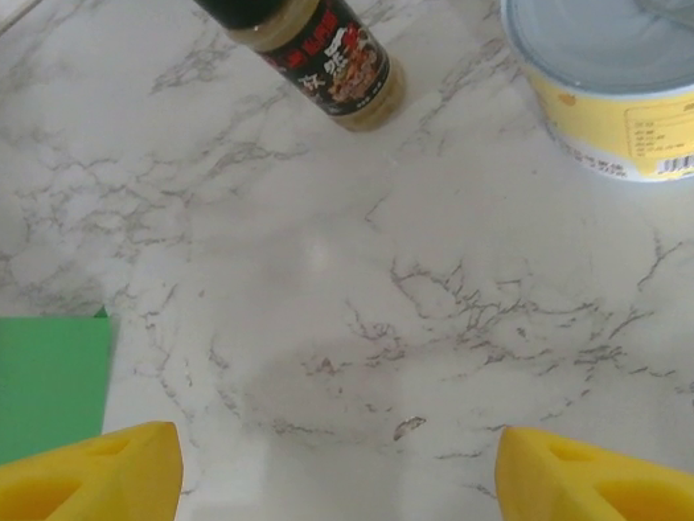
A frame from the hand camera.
Identify the one closer to the camera: the spot at pixel (680, 0) or the spot at pixel (450, 251). Reply in plain English.
The nearer one is the spot at pixel (680, 0).

Can you tell if the spot at pixel (204, 45) is more than 13 cm away from the camera? (yes/no)
Yes

camera to the spot at pixel (144, 175) distance pls
Give it in cm. Reply in plain English.
Estimated at 31.1 cm.

Check: the spot at pixel (202, 418) nearer than 20 cm to camera? (yes/no)
No

Let me check the distance from the spot at pixel (450, 251) to the spot at pixel (651, 106). Give it in cm. Reply in plain English.
My estimate is 9.0 cm.

How far into the scene is the spot at pixel (651, 106), counting from the camera (cm)? Reply in plain English.
About 12.4 cm from the camera.

